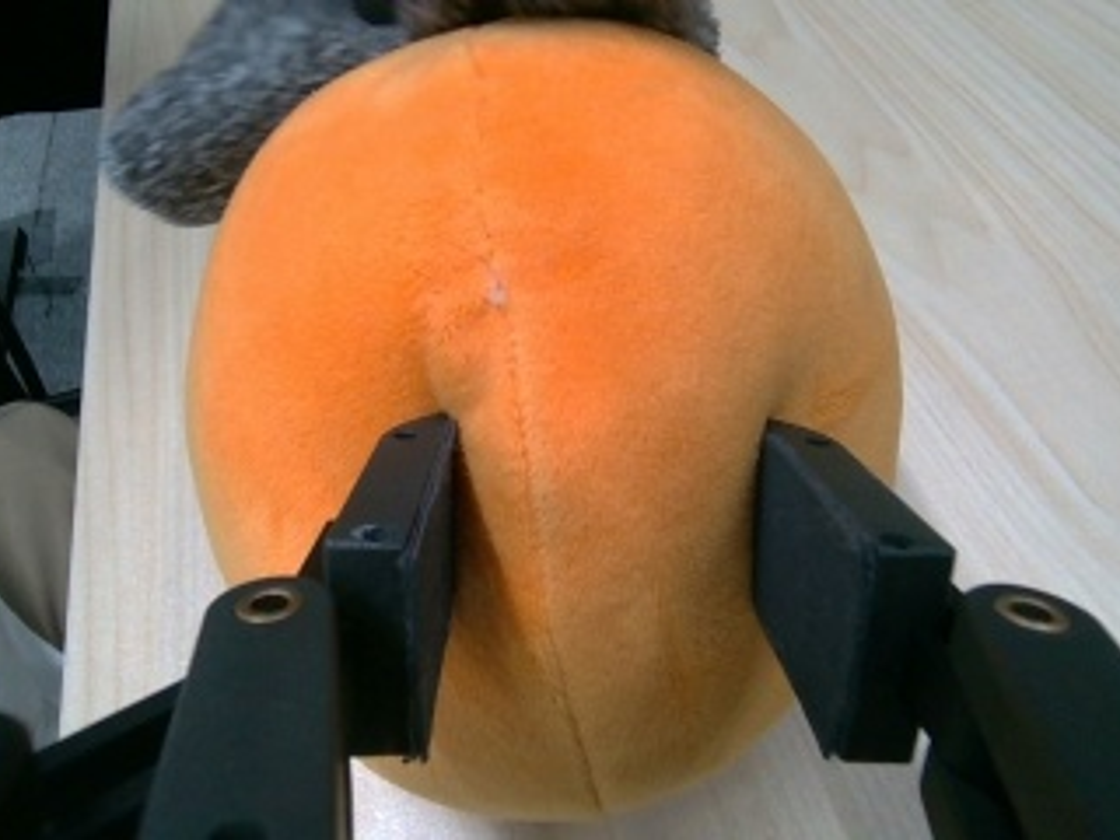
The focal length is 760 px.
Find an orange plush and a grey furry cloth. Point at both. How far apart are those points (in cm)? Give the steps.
Orange plush: at (540, 246), depth: about 8.7 cm
Grey furry cloth: at (274, 47), depth: about 15.3 cm
Offset across the image: about 7.7 cm
Depth offset = 15.3 - 8.7 = 6.6 cm
Distance = sqrt(offset across the image^2 + depth offset^2) = sqrt(7.7^2 + 6.6^2) = 10.1 cm
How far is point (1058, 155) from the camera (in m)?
0.232
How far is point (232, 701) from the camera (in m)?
0.054
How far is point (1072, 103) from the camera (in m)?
0.245
